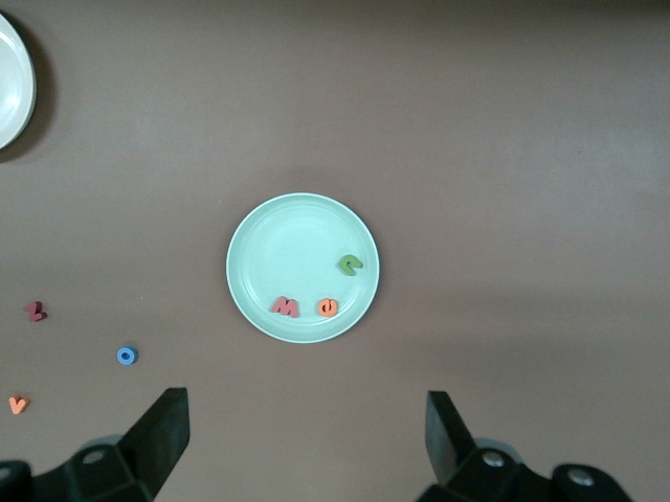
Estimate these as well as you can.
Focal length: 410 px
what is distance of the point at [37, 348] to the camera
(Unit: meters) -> approximately 0.578 meters
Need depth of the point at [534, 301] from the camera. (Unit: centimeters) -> approximately 54.8 centimeters
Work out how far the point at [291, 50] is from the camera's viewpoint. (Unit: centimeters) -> approximately 51.4 centimeters
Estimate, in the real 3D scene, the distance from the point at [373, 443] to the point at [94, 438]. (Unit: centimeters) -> approximately 41.1 centimeters
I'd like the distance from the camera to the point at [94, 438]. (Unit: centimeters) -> approximately 59.3 centimeters
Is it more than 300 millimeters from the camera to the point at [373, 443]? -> yes
